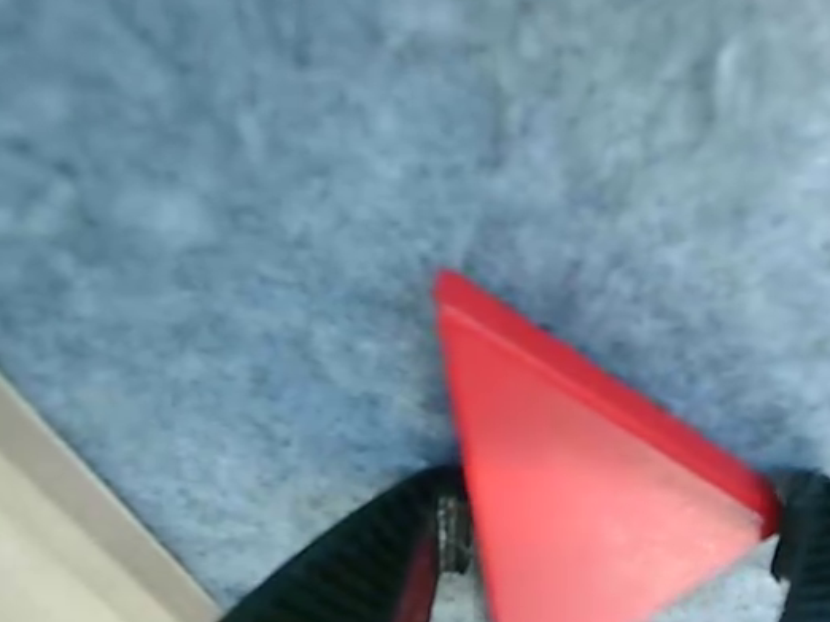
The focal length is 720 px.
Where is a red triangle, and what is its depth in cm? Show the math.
Location: (606, 509)
Edges: (467, 488), (709, 443)
Span in the image = sqrt((709 - 467)**2 + (488 - 443)**2) = 246 px
Actual span ~ 3.6 cm
Distance = focal length * actual span / span in the image = 720 * 3.6 / 246 = 10.5 cm
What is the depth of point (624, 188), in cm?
8.6
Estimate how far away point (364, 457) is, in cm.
11.4
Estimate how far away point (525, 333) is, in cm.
9.4
